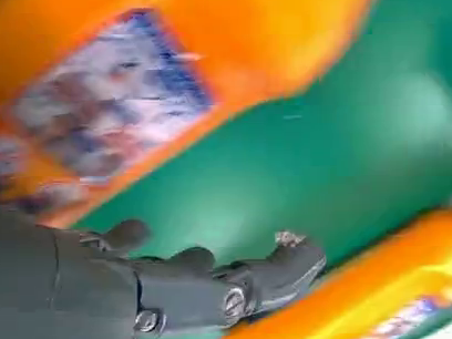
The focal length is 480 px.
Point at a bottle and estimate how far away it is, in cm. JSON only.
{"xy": [440, 265], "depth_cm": 35.4}
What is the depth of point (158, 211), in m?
0.278
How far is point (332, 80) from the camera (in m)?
0.252
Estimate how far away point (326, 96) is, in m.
0.259
